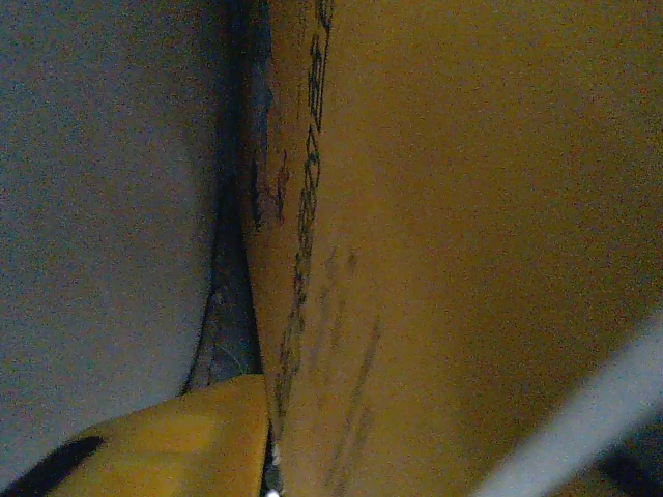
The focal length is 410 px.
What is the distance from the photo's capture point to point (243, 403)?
78 millimetres

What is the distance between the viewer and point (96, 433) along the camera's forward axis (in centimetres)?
6.5

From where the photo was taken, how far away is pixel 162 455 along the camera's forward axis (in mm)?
61

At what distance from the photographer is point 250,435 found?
7.9 centimetres

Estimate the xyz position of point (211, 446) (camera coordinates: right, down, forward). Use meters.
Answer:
(-0.019, 0.032, 0.065)

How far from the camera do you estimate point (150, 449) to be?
6.2cm

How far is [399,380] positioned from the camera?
5.4cm

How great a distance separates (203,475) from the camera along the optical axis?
5.8 cm

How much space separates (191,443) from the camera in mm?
64

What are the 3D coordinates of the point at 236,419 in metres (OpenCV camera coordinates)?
(-0.017, 0.031, 0.073)

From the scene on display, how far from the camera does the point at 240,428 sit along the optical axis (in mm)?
74

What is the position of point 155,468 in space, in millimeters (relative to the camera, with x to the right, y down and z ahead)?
(-25, 32, 59)
